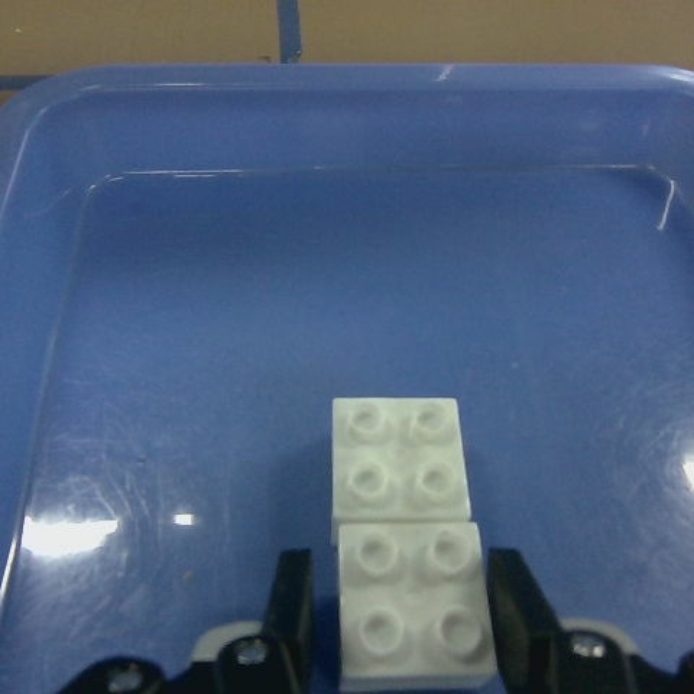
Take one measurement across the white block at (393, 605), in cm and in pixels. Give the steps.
Real size ≈ 3.1 cm
Opposite edges: (339, 607), (487, 603)
Size in the image = √((487 − 339)² + (607 − 603)²) = 148 px
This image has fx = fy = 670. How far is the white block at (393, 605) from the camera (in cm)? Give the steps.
Distance = focal length × real size ÷ size in the image = 670 × 3.1 ÷ 148 = 14.0 cm
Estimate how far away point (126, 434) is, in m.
0.185
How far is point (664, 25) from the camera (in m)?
0.327
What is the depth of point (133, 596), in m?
0.160
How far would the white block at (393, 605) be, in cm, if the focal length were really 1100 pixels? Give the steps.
Distance = focal length × real size ÷ size in the image = 1100 × 3.1 ÷ 148 = 23.0 cm
